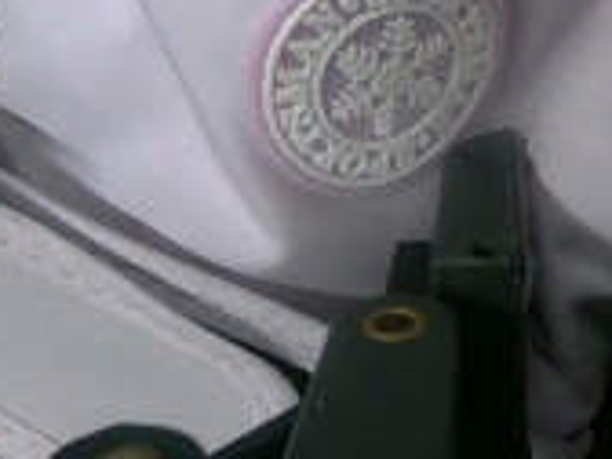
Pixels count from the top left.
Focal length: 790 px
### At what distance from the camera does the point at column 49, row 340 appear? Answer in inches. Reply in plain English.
The distance between the lens and the point at column 49, row 340 is 4.7 inches.

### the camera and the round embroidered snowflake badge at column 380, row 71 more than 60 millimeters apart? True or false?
True.

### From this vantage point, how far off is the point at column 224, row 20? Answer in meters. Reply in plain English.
The estimated depth of the point at column 224, row 20 from the camera is 0.077 meters.

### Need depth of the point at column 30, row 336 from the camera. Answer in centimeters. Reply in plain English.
From where the picture was taken, the point at column 30, row 336 is about 12.0 centimeters away.

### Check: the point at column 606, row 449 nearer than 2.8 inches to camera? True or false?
False.

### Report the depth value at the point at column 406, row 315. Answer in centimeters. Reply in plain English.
The distance from the camera to the point at column 406, row 315 is 7.3 centimeters.

